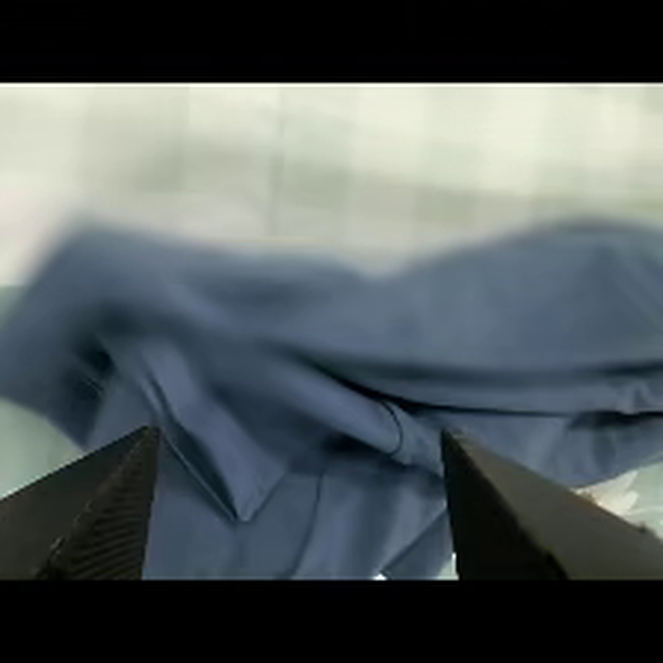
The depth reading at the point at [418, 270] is thirty-five centimetres.
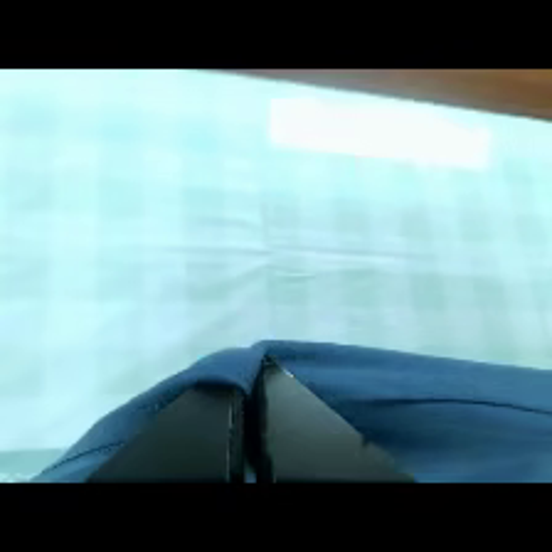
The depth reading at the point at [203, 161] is fifty-six centimetres.
